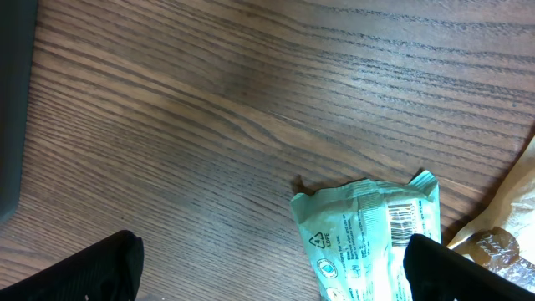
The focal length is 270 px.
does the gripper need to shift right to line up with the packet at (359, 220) Yes
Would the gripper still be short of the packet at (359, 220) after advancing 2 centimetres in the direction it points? Yes
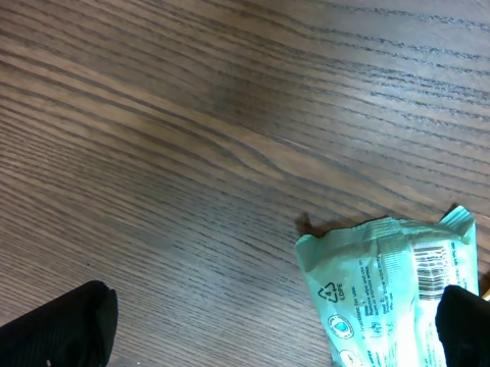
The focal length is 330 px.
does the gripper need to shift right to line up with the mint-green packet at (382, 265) Yes
